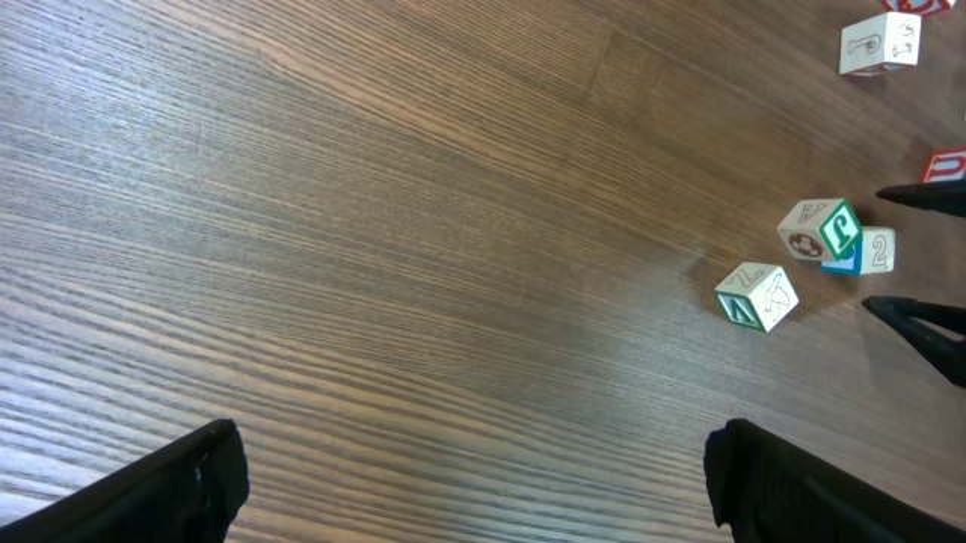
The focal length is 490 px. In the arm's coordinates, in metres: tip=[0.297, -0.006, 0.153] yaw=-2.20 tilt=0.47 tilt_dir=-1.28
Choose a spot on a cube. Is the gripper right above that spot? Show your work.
Cube: at (756, 294)
Going straight down, the gripper lands at: (386, 310)
Offset right in the picture ≈ 0.214 m
Offset up in the picture ≈ 0.006 m
Picture right, in the arm's axes = (cos(yaw), sin(yaw)) = (cos(-2.20), sin(-2.20)) = (-0.589, -0.808)
Picture up, in the arm's axes = (-sin(yaw), cos(yaw)) = (0.808, -0.589)
Move = offset right × picture right + offset up × picture up = 0.214 × (-0.589, -0.808) + 0.006 × (0.808, -0.589) = (-0.121, -0.176) m
Goal = tip + move = (0.297, -0.006) + (-0.121, -0.176) = (0.176, -0.182) m
Distance to move = √((-0.121)² + (-0.176)²) = 0.214 m
Lined up (within 0.02 m)? 0.214 ≥ 0.02, so no
